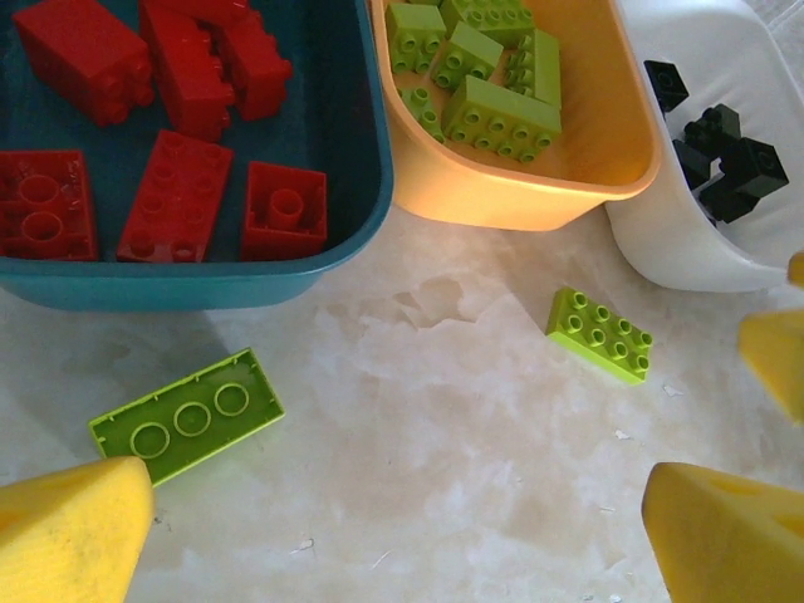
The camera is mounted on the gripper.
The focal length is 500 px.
Q1. Measured from the gripper fingertips, where does the red bricks sit? Use inches and the camera axes x forward, y right, z down, and give x, y, z.
A1. 4.4, -3.6, -3.2

